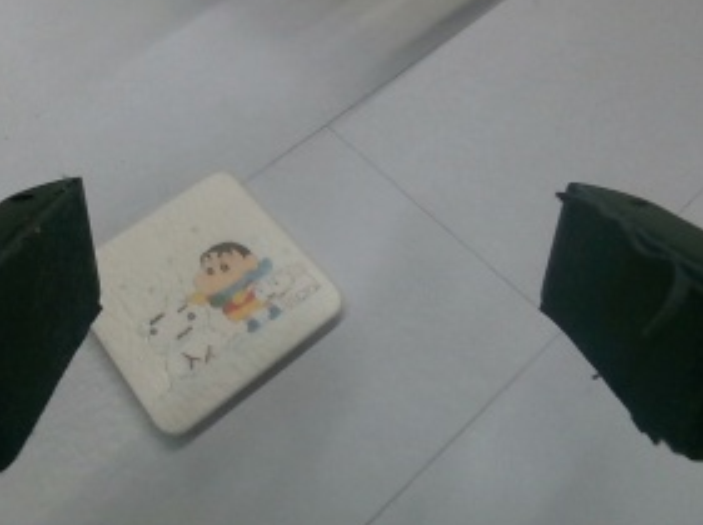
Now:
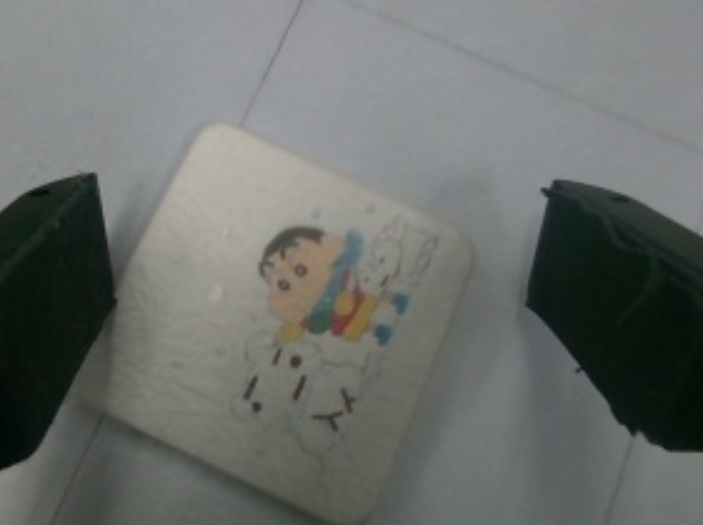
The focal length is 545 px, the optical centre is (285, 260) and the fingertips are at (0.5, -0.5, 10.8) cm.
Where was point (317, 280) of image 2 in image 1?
[231, 277]
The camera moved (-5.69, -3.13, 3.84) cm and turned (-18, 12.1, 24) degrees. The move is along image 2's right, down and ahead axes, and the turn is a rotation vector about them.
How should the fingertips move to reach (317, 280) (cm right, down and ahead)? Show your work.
Match in image 1: (231, 277)
Lens distortion: small
Without the rotation = (231, 277) rotated by (18, -12.1, -24) degrees = (84, 151)
Disparity in x = 84 - 317 = -233 px
Pixels from centre = 84 - 285 = -201 px
Depth = (focal length × move right - pixels from centre × move ahead) / disparity = (545 × (-5.69) - (-201) × 3.84) / (-233) = (-3101.05 - (-771.84)) / (-233) = -2329.21 / (-233) = 10.0 cm
Right of the camera = (x - centre x) × depth / focal length = (317 - 285) × 10.0 / 545 = 0.6 cm
Down from the camera = (y - centre y) × depth / focal length = (280 - 260) × 10.0 / 545 = 0.4 cm
Offset = (right, down, depth) - fingertips = (0.6, 0.4, 10.0) - (0.5, -0.5, 10.8) = (0.1, 0.9, -0.8) cm
Between the fingers? yes
